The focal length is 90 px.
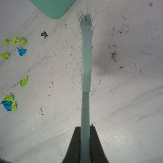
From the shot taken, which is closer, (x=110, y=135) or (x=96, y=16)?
(x=110, y=135)

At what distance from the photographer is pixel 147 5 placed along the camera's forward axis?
21.5 cm

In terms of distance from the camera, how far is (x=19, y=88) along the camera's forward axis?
14.23 inches

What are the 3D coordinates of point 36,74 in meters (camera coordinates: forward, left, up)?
(0.333, 0.160, 0.024)

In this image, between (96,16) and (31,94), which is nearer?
(96,16)

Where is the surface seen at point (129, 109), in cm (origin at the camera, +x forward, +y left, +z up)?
(22.0, -11.6, -6.3)

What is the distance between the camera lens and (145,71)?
0.21m

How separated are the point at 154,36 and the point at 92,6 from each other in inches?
7.42

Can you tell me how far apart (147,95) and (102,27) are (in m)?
0.20

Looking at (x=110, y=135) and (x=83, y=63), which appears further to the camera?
(x=110, y=135)

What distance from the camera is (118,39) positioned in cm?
23.6

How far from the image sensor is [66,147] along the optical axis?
0.28 m

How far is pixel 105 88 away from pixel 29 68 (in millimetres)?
287

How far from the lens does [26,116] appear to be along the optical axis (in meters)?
0.34

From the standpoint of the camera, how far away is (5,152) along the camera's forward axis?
0.37 m

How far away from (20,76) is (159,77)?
44.4 cm

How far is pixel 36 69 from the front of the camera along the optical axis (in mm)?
335
